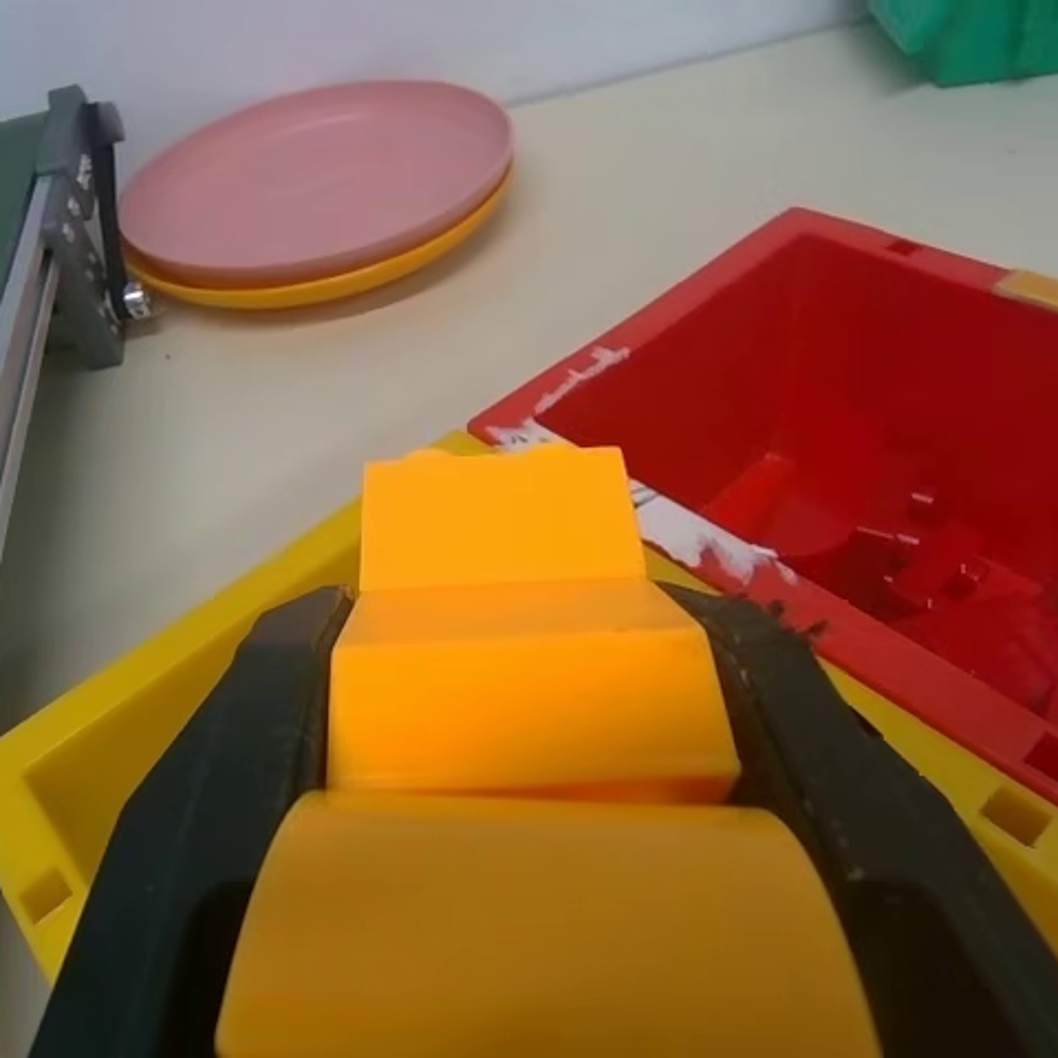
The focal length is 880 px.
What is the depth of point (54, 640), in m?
0.278
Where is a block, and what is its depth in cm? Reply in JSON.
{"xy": [422, 926], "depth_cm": 6.3}
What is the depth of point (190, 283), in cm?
39.9
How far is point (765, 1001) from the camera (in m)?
0.057
